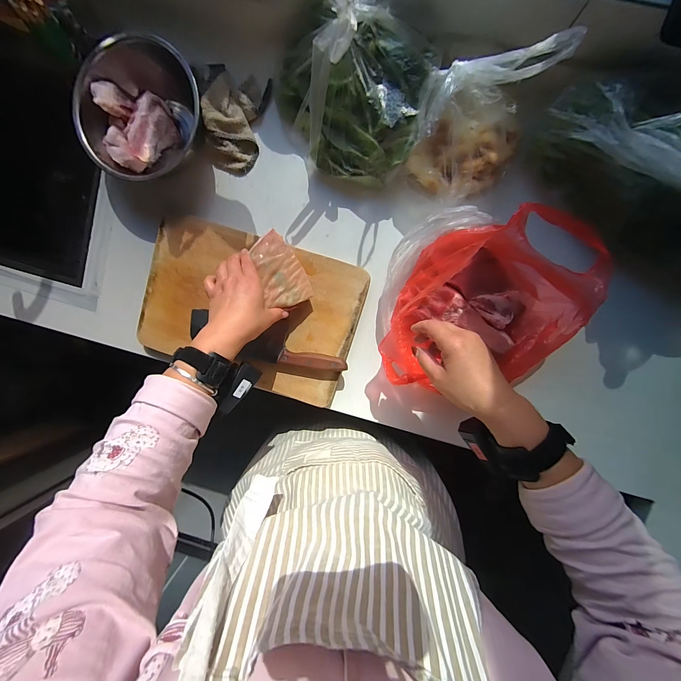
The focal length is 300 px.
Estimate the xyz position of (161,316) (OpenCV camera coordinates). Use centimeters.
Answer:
(-32.6, -4.3, 54.0)

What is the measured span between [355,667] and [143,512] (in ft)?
0.743

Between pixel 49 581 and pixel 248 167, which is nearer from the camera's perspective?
pixel 49 581

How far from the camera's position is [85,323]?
1.890 feet

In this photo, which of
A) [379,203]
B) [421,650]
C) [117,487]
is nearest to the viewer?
[421,650]

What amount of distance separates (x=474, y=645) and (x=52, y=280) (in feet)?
2.662

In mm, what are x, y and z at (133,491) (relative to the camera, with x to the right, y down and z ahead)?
(-193, 140, 276)

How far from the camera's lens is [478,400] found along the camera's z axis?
0.300m

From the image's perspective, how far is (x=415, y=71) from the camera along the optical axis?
1.265 ft

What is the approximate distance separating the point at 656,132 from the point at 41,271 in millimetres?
988

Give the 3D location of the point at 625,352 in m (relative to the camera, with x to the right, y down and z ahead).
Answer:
(0.482, 0.020, 0.501)

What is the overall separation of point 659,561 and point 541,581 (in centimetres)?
16.2

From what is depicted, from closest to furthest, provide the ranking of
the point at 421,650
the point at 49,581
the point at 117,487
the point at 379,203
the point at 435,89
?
the point at 421,650 → the point at 49,581 → the point at 117,487 → the point at 435,89 → the point at 379,203

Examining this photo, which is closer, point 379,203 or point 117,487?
point 117,487

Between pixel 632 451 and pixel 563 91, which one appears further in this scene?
pixel 632 451

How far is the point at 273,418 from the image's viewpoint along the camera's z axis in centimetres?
79.4

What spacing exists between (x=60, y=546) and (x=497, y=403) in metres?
0.393

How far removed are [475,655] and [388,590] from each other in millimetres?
67

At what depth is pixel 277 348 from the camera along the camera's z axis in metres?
0.517

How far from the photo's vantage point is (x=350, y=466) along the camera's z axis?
0.430 m

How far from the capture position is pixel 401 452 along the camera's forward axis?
1.896 feet

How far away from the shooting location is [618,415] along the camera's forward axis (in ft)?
1.777

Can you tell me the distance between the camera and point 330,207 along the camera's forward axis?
0.514 m
